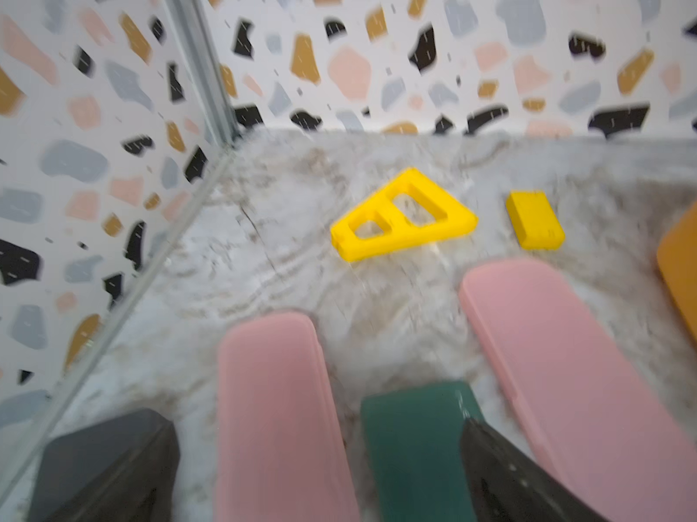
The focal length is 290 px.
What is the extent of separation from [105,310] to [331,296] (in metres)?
0.257

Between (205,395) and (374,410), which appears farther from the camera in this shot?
(205,395)

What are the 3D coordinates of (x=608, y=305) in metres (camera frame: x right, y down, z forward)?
(0.199, 0.033, 0.249)

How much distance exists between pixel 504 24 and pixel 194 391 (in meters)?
0.464

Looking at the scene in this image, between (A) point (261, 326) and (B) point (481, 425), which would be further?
(A) point (261, 326)

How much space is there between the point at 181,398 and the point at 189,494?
0.058m

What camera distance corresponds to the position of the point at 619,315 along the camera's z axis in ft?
0.797

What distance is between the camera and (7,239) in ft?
0.688

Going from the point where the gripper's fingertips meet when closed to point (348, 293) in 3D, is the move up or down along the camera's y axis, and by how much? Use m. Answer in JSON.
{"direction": "up", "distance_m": 0.026}

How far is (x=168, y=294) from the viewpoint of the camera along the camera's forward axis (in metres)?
0.257

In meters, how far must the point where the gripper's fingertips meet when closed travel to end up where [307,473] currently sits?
0.095

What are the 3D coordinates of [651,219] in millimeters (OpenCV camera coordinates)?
(277, -36, 303)

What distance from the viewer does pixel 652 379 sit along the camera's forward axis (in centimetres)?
21.5

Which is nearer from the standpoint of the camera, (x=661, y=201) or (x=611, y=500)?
(x=611, y=500)

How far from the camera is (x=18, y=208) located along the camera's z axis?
0.216m

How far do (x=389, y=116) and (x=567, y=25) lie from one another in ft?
0.655

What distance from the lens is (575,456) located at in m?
0.184

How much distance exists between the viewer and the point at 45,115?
23.1cm

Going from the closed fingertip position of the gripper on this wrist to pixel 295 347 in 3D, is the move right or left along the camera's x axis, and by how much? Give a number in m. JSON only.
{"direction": "left", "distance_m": 0.030}

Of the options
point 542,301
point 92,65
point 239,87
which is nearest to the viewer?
point 542,301

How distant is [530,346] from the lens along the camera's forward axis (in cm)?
22.1

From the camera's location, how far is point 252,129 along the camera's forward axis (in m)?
0.436

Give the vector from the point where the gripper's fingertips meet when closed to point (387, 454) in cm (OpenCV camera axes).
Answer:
(3.0, 4.7, 7.0)

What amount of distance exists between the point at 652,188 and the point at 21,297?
597 mm

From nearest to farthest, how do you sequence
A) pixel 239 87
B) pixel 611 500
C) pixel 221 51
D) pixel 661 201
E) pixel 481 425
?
pixel 481 425 < pixel 611 500 < pixel 661 201 < pixel 221 51 < pixel 239 87

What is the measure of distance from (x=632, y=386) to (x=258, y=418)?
23.6 cm

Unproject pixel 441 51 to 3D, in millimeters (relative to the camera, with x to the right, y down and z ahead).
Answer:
(110, -236, 377)
